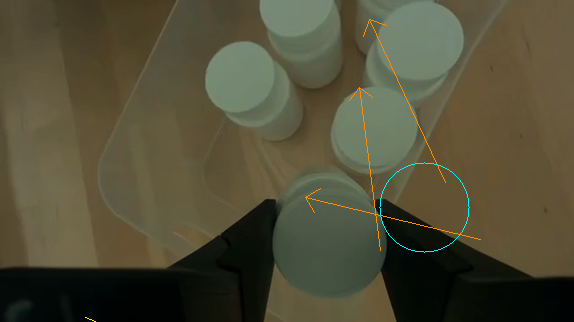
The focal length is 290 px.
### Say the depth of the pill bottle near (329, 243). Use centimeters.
About 8.7 centimeters.

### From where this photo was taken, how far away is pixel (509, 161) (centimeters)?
About 17.8 centimeters.

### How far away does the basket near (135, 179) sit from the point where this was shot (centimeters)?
About 22.6 centimeters.

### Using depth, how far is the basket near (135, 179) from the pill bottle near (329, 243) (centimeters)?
About 19.3 centimeters.

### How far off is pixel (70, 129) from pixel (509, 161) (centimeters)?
About 32.7 centimeters.

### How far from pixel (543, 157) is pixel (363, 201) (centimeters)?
About 15.9 centimeters.

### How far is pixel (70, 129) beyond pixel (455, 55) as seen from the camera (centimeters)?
About 11.9 centimeters.

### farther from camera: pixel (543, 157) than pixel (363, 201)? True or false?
True.

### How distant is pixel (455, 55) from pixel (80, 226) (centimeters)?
About 28.0 centimeters.

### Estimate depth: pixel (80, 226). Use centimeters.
About 23.2 centimeters.

